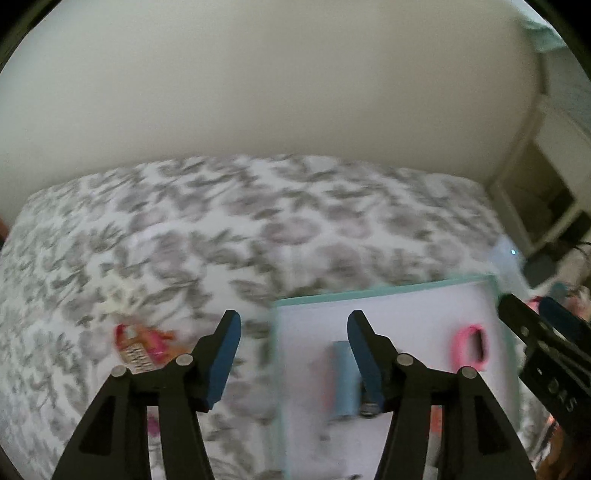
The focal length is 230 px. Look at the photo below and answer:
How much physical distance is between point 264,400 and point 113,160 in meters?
0.538

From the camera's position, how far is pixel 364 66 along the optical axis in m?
0.273

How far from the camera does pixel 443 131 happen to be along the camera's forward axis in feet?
1.122

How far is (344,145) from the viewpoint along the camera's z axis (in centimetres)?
39.3

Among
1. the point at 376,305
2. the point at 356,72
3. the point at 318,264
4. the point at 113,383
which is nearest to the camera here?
the point at 113,383

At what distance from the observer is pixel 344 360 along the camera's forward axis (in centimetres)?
16.5

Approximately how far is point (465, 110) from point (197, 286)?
1.718 ft

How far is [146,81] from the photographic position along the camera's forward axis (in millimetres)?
269

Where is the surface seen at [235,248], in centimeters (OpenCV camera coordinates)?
(-6.9, 1.0, 26.0)

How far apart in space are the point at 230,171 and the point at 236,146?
79 mm

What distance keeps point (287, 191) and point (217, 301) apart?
6.94 inches

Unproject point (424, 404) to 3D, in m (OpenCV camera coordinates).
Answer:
(0.038, 0.047, 0.047)

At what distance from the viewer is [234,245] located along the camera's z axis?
0.263 m

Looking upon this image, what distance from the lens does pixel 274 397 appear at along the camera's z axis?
180 mm

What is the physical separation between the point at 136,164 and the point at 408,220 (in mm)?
525

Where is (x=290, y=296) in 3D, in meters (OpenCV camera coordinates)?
(-0.005, 0.059, 0.238)

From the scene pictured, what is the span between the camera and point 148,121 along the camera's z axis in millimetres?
331

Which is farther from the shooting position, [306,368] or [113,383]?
[306,368]

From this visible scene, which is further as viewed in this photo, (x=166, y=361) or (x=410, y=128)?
(x=410, y=128)

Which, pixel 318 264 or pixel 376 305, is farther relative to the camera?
pixel 318 264

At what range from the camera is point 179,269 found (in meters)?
0.247

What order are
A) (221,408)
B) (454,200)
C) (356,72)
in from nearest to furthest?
(221,408) → (356,72) → (454,200)

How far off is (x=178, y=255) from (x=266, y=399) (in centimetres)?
19.2
